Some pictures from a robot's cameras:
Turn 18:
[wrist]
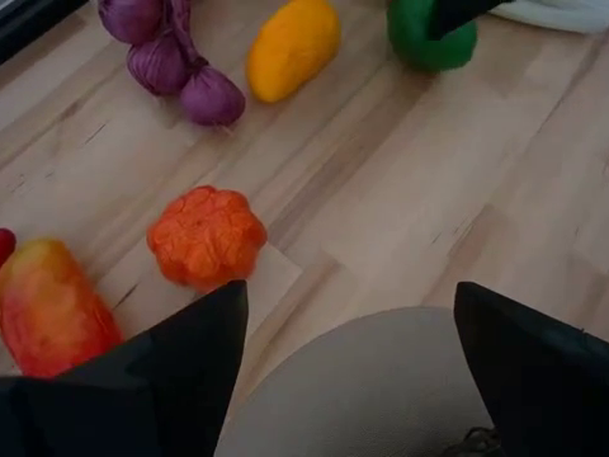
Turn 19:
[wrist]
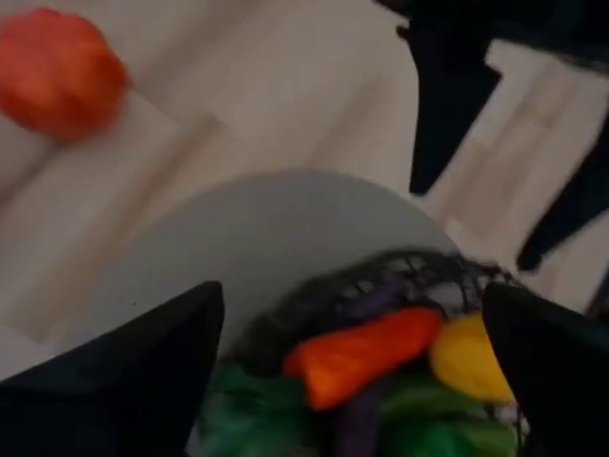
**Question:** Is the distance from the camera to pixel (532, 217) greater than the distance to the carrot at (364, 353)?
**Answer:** yes

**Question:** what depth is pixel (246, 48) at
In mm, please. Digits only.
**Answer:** 335

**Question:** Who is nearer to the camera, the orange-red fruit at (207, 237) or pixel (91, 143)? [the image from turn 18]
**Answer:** orange-red fruit at (207, 237)

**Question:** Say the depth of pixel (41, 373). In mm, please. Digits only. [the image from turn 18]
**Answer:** 244

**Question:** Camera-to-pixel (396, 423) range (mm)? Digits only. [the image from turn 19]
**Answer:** 283

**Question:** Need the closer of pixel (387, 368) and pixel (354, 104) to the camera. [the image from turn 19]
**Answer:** pixel (387, 368)

